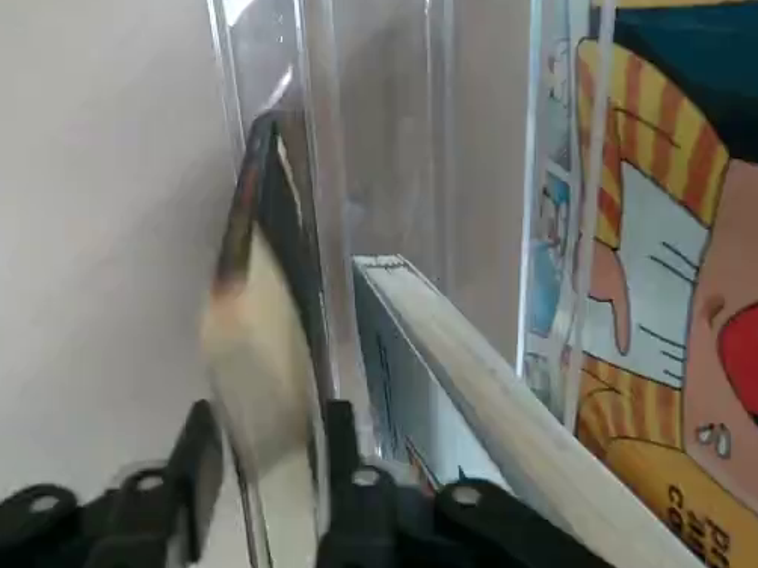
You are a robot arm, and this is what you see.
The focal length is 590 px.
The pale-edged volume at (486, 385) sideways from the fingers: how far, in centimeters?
6.0 centimeters to the right
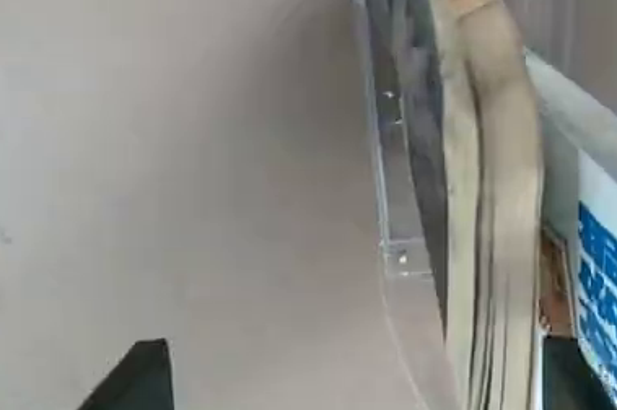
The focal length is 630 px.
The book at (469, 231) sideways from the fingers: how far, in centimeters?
2.8 centimeters to the right
